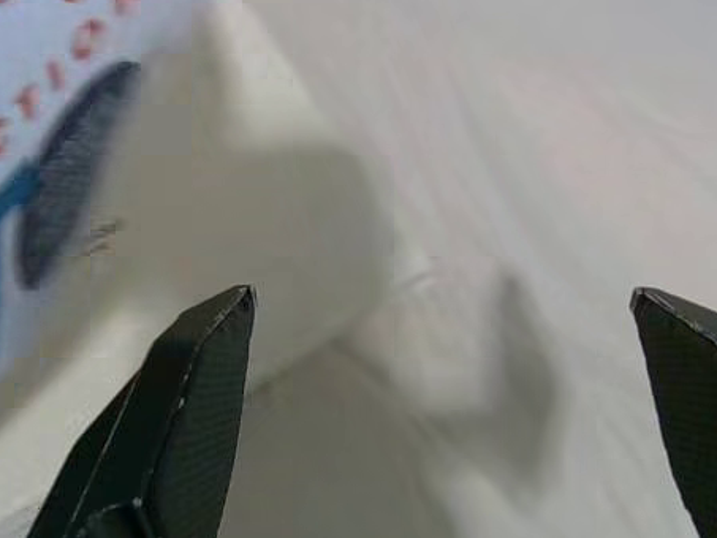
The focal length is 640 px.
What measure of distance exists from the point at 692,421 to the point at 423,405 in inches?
3.07

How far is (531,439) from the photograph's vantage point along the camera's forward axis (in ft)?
0.51

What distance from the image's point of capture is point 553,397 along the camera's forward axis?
0.521ft

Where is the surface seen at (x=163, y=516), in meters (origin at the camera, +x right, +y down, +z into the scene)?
(-0.021, 0.027, 0.074)

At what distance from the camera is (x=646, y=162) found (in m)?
0.19

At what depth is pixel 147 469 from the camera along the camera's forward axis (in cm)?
7.1

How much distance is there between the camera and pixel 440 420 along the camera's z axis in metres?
0.16

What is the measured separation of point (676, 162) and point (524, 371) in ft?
0.28

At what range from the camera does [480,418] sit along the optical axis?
159 millimetres

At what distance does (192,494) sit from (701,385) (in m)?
0.07

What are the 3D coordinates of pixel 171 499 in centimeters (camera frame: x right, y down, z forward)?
(-2.1, 2.6, 7.5)

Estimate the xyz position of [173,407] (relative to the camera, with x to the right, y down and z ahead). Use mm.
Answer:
(-22, 16, 78)

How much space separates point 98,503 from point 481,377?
0.360 ft

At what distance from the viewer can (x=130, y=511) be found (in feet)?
0.22

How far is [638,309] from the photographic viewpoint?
4.30 inches

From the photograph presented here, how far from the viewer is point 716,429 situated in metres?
0.08
